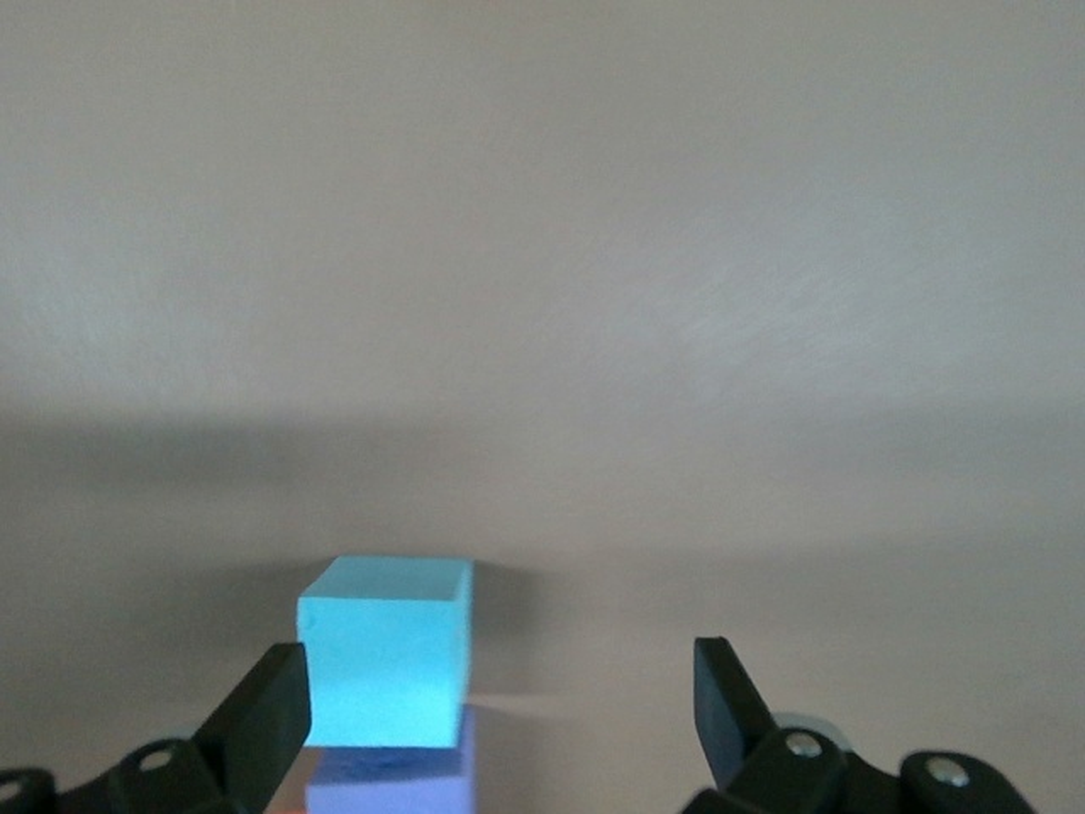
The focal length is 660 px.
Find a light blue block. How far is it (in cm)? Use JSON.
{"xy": [382, 619], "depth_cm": 24.5}
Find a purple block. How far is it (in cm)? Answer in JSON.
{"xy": [356, 779], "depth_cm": 25.4}
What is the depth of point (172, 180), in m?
0.29
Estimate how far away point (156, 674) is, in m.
0.30
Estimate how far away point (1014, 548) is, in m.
0.32
